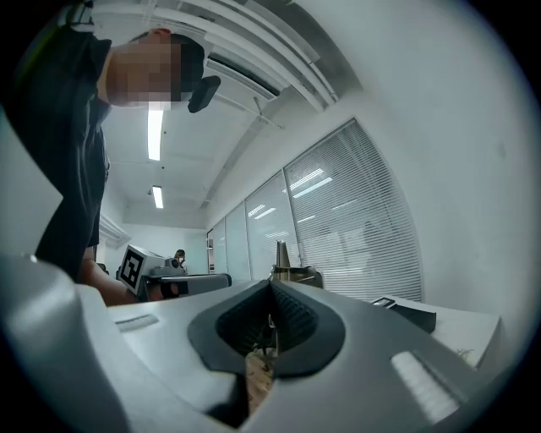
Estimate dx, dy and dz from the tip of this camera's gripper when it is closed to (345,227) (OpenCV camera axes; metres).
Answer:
(0.665, 0.057, 0.938)

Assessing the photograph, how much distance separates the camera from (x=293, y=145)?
5.198 ft

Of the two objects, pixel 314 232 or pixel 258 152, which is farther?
pixel 258 152

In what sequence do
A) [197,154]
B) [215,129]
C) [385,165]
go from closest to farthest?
[385,165]
[215,129]
[197,154]

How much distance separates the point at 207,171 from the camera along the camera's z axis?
315.2 centimetres

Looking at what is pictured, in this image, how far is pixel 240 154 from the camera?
2816mm

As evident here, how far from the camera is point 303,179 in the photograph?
4.747 ft

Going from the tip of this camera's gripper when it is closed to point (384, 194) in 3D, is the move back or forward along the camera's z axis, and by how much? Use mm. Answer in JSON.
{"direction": "forward", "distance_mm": 699}

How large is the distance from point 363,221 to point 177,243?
5.515 meters

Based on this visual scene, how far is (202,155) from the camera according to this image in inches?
102.73

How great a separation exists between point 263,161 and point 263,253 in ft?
5.014

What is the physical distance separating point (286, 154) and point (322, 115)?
2.230ft

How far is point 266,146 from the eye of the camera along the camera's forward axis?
2.073 metres

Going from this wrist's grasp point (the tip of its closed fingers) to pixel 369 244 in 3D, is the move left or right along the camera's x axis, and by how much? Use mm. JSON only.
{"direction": "right", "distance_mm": 798}

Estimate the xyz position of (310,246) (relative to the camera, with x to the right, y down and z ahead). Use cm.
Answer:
(41.4, 32.7, 129.7)

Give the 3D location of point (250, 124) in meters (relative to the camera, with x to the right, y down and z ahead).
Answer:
(-0.380, -1.665, 2.039)

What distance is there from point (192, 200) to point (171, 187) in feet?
3.593

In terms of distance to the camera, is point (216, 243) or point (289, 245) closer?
point (289, 245)

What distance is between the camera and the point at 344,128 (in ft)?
3.497

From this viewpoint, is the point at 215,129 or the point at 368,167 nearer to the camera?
the point at 368,167

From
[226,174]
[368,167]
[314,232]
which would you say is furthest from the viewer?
[226,174]

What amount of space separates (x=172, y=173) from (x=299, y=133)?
3384 mm

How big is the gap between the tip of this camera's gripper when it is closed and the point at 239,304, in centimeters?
3.6

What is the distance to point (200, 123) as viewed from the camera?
1862 mm

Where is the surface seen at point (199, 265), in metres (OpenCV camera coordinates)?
(-2.808, 1.982, 4.456)

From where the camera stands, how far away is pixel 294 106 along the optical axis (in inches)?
63.37

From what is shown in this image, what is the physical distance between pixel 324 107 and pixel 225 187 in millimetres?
3028
